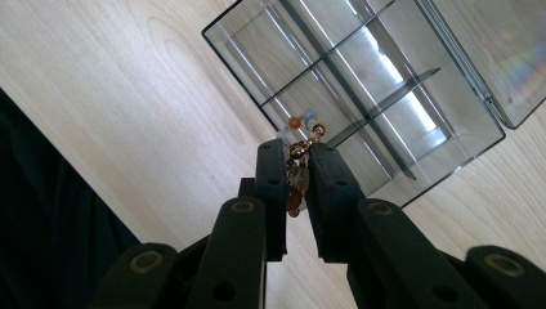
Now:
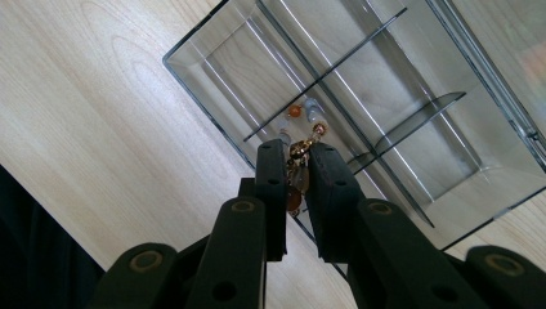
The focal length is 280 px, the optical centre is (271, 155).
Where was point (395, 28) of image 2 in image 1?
[385, 18]
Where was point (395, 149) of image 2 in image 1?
[385, 117]
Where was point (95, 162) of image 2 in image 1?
[126, 127]
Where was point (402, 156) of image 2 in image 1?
[390, 123]
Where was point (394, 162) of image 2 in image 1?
[384, 128]
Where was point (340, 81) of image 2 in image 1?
[341, 59]
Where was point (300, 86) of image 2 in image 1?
[308, 63]
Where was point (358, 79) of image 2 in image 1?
[355, 58]
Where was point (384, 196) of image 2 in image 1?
[375, 158]
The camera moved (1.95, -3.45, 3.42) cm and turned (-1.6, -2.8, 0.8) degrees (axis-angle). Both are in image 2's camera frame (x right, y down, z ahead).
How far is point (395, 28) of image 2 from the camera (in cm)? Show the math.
Match in image 1: (385, 18)
Lens distortion: small
Corrected for the turn = (385, 18) rotated by (1.6, 2.8, -0.8) degrees = (401, 3)
Shift in y = 3 - 28 = -25 px
Pixels from centre = 3 - 155 = -152 px
Depth = (focal length · move down - pixels from centre · move ahead) / shift = (280 · (-3.45) - (-152) · 3.42) / (-25) = (-966 - (-519.84)) / (-25) = -446.16 / (-25) = 17.8 cm
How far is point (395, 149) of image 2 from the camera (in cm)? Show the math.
Match in image 1: (385, 117)
Lens distortion: small
Corrected for the turn = (385, 117) rotated by (1.6, 2.8, -0.8) degrees = (401, 106)
Shift in y = 106 - 149 = -43 px
Pixels from centre = 106 - 155 = -49 px
Depth = (focal length · move down - pixels from centre · move ahead) / shift = (280 · (-3.45) - (-49) · 3.42) / (-43) = (-966 - (-167.58)) / (-43) = -798.42 / (-43) = 18.6 cm
